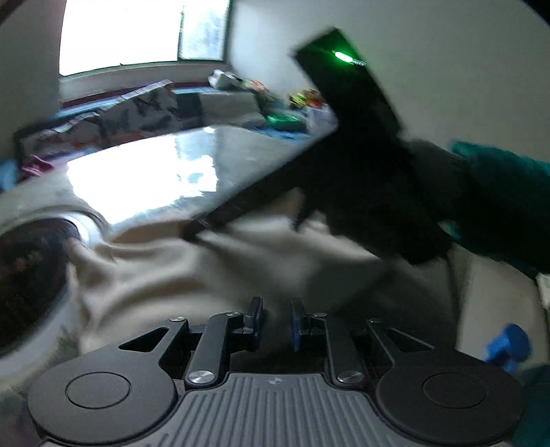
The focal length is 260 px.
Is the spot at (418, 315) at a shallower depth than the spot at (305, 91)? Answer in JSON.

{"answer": true}

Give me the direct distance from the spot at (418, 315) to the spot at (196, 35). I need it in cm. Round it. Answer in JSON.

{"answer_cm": 333}

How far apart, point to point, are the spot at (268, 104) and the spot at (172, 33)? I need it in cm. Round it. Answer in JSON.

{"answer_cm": 147}

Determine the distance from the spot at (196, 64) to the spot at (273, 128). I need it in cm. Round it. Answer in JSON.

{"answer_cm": 136}

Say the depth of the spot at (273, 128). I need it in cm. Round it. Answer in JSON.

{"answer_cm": 210}

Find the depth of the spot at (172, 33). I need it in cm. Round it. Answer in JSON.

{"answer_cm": 195}

